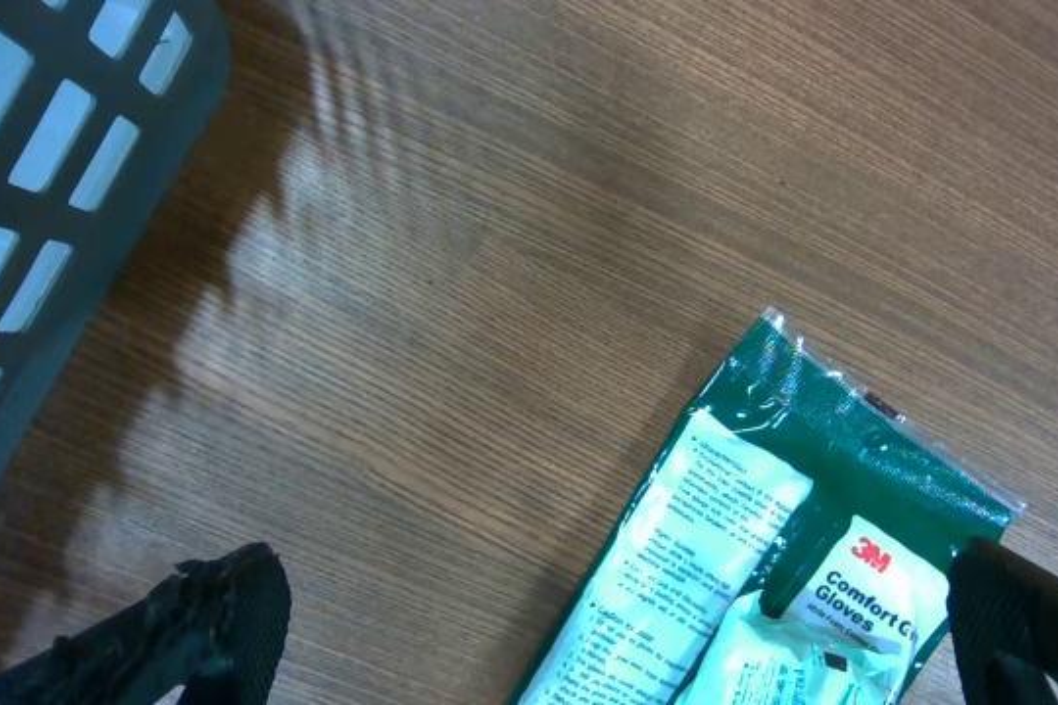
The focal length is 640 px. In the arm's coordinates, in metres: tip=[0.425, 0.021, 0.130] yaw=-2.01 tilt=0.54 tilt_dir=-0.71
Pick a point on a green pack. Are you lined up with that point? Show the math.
Green pack: pixel (798, 506)
Spot straight below the gripper: (557, 467)
Error right in the picture ≈ 0.088 m
Error up in the picture ≈ -0.014 m
Picture right, in the arm's axes = (cos(yaw), sin(yaw)) = (cos(-2.01), sin(-2.01)) = (-0.425, -0.905)
Picture up, in the arm's axes = (-sin(yaw), cos(yaw)) = (0.905, -0.425)
Move = error right × picture right + error up × picture up = 0.088 × (-0.425, -0.905) + (-0.014) × (0.905, -0.425) = (-0.050, -0.074) m
Goal = tip + move = (0.425, 0.021) + (-0.050, -0.074) = (0.375, -0.053) m
Distance to move = √((-0.050)² + (-0.074)²) = 0.089 m
Lined up (within 0.02 m)? 0.089 ≥ 0.02, so no
